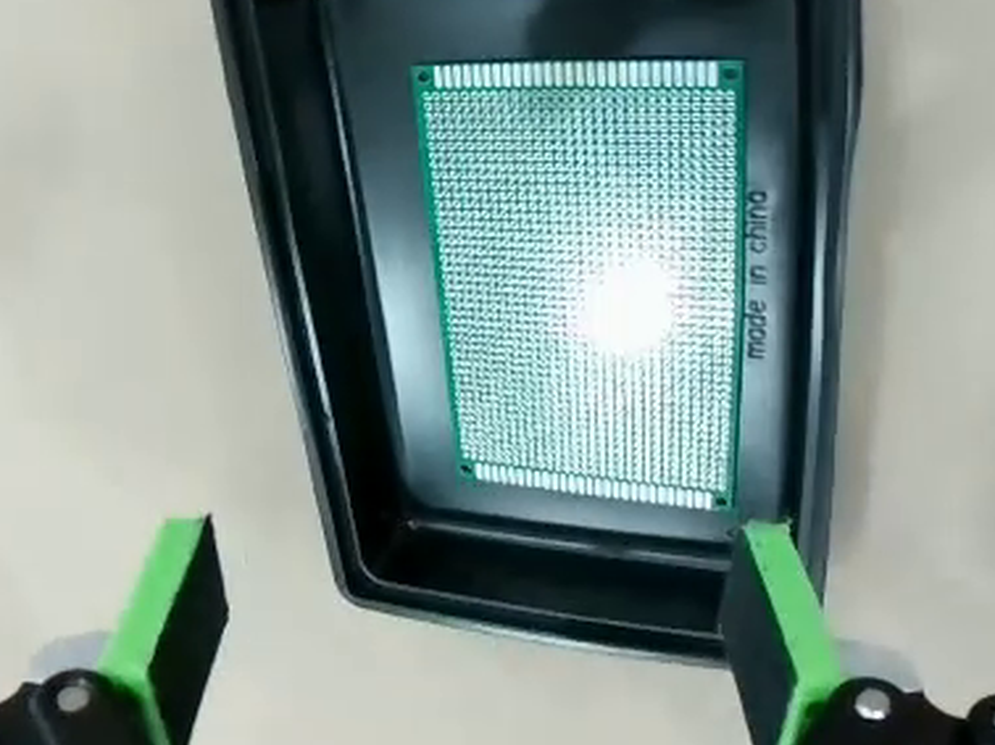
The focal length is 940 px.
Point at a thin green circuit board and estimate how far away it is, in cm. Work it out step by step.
Position in the image: (585, 182)
Endpoints: (438, 284), (740, 284)
Apparent span = 740 − 438 = 302 px
Real span ≈ 7.8 cm
Distance = focal length × real span / apparent span = 940 × 7.8 / 302 = 24.3 cm
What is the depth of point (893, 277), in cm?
20.4
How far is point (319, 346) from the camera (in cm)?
24.0
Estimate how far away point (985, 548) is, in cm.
22.1
